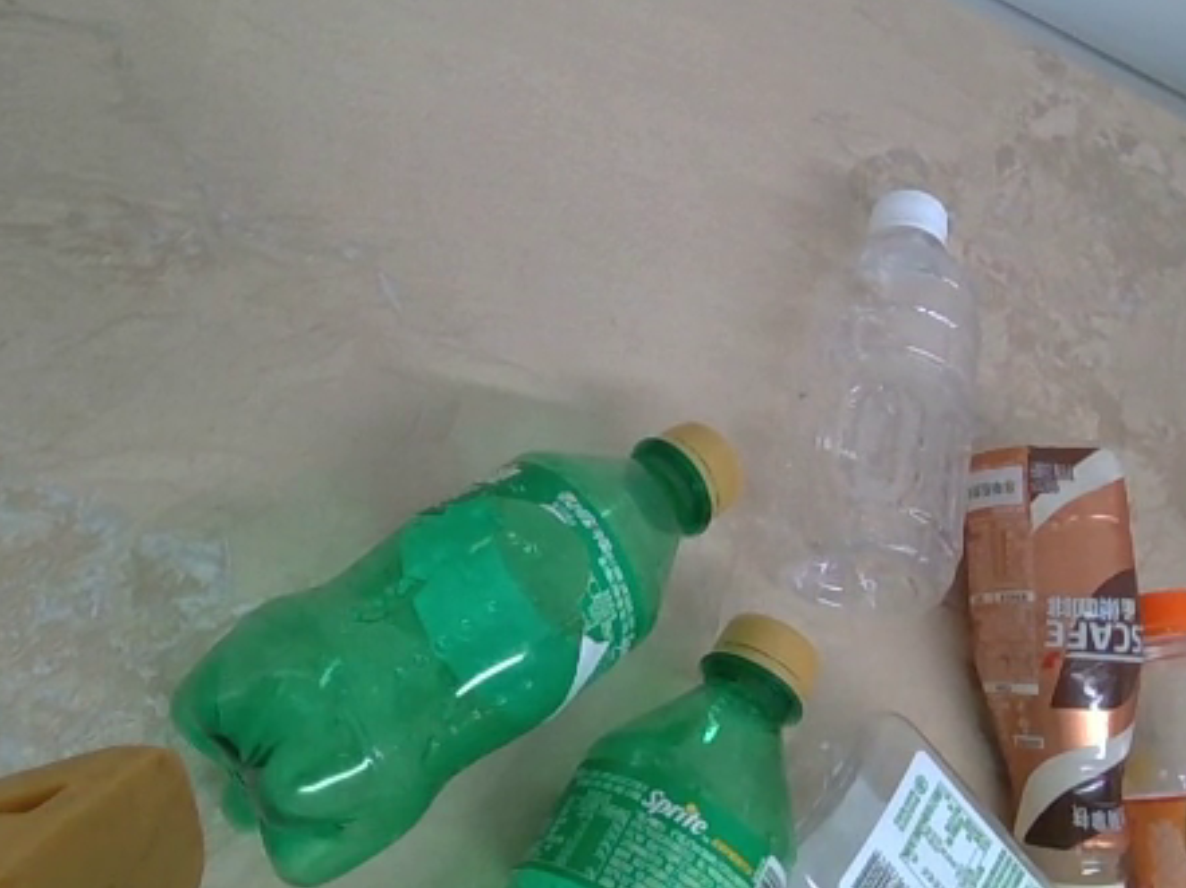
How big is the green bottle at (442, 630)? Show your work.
Physical size ≈ 15.8 cm
Endpoints: (226, 802), (702, 425)
Apparent size = √((702 − 226)² + (802 − 425)²) = 607 px
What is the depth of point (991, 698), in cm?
36.6
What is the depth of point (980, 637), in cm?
36.8
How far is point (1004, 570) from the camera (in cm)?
36.3
